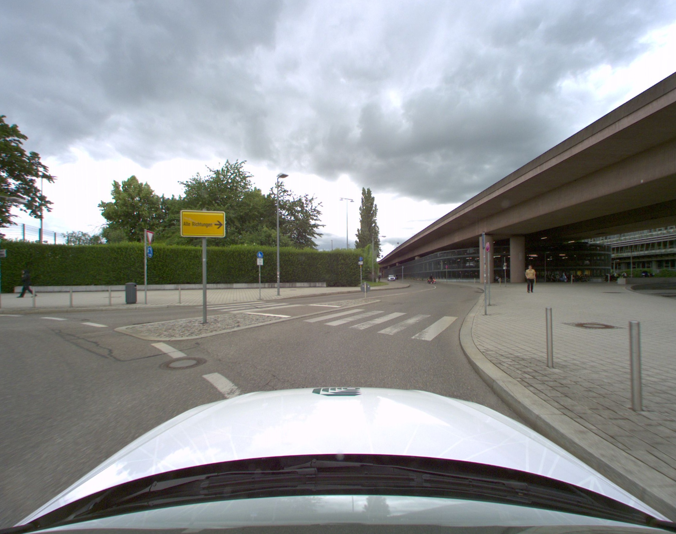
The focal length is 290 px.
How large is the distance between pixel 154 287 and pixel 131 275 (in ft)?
6.61

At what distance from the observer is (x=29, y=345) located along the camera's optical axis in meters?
6.14

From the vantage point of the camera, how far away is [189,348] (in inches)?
238

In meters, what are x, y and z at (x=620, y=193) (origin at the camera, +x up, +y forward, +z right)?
(5.92, 24.86, 23.30)

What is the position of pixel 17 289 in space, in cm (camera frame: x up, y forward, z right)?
(-171, 2187, -2469)

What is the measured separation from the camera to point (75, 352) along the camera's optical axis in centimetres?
567

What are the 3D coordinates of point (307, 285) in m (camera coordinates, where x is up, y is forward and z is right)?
(-1.82, 29.61, -3.17)

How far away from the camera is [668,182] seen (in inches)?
857

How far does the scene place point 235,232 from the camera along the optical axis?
32.8 meters

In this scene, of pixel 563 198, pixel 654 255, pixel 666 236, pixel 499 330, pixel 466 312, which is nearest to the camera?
pixel 499 330

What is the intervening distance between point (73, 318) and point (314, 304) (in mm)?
9391

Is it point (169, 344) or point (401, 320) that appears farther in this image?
point (401, 320)

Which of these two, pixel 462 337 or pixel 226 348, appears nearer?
pixel 226 348

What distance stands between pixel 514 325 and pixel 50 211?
3636 cm

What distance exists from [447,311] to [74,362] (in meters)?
11.4

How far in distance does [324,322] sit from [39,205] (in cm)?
3144

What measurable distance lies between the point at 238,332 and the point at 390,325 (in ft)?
14.5

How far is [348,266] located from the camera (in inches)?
1242

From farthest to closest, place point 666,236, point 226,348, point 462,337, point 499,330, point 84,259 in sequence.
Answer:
1. point 666,236
2. point 84,259
3. point 499,330
4. point 462,337
5. point 226,348

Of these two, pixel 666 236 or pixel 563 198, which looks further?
pixel 666 236

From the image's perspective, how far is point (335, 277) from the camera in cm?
3108

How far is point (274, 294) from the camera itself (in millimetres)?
20851

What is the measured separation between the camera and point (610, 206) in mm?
28897
